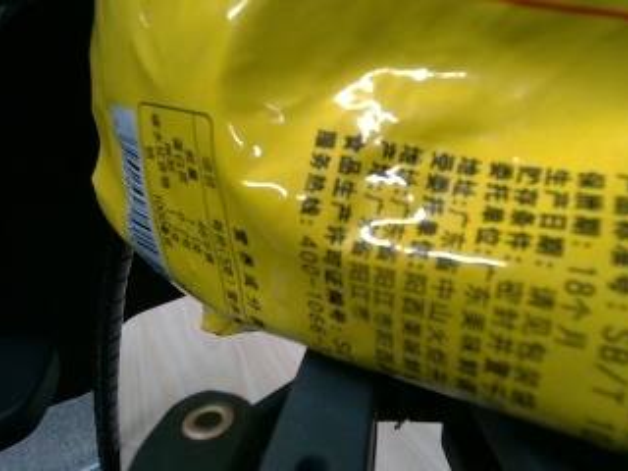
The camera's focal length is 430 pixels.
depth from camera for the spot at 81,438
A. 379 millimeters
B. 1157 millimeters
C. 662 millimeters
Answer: B
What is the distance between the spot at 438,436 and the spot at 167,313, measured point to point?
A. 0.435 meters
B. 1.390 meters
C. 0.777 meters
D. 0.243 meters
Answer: D
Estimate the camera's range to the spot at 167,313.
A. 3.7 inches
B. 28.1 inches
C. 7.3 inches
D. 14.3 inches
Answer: D
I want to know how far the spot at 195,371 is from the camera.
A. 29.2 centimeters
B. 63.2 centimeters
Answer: A
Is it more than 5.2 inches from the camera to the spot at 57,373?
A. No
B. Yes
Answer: B
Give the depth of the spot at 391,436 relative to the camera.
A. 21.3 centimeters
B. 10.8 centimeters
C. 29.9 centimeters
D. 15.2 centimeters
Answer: A
